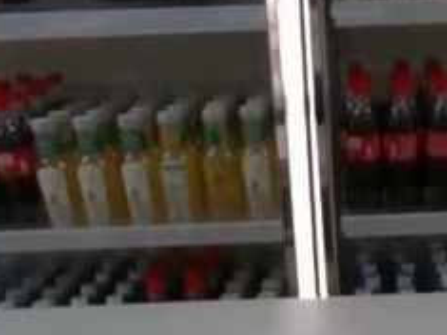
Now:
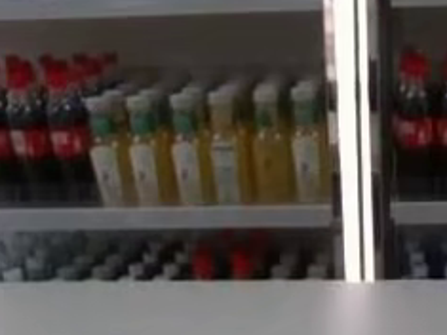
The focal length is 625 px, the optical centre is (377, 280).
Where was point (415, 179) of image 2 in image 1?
[364, 193]
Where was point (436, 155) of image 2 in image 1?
[383, 169]
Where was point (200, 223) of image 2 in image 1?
[152, 242]
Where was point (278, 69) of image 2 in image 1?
[226, 88]
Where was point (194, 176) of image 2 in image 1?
[145, 195]
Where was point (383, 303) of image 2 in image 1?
[340, 317]
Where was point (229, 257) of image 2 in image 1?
[182, 275]
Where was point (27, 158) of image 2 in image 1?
out of view
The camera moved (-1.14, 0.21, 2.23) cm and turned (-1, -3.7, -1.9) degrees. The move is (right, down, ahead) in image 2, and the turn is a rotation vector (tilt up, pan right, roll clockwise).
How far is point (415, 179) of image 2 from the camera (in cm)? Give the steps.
In image 1: (364, 193)
Lens distortion: small
Corrected for the turn = (364, 193) rotated by (1, 3.7, 1.9) degrees = (407, 182)
Parallax in x = 407 - 415 = -8 px, too small to triangulate
Depth ≈ 110.9 cm
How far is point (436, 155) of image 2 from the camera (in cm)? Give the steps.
In image 1: (383, 169)
Lens distortion: small
Corrected for the turn = (383, 169) rotated by (1, 3.7, 1.9) degrees = (427, 158)
Parallax in x = 427 - 436 = -9 px, too small to triangulate
Depth ≈ 110.7 cm
